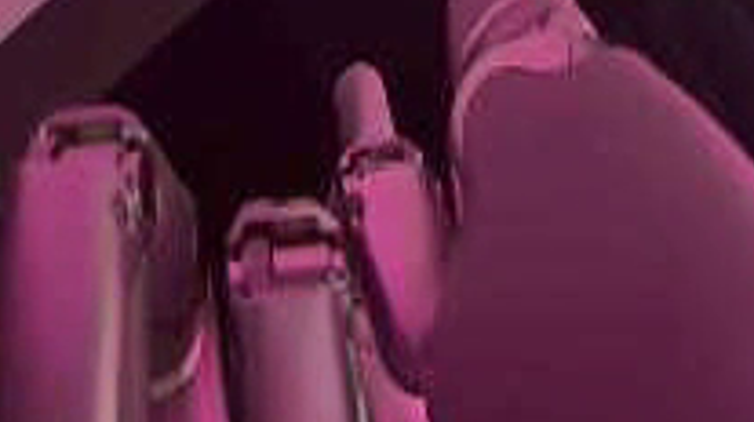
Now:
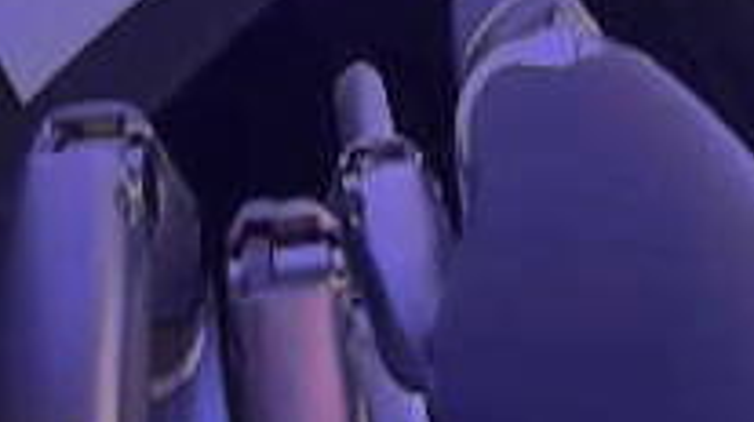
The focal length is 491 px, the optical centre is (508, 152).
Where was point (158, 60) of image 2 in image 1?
[106, 36]
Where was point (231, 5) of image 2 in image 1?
out of view
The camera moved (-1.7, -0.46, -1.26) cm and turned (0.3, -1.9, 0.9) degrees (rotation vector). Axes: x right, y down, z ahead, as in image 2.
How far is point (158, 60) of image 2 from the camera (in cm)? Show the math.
In image 1: (106, 36)
Lens distortion: too large to triangulate
Depth ≈ 23.0 cm
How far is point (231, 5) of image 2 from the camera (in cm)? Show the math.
In image 1: out of view, so can't triangulate
Depth ≈ 27.1 cm
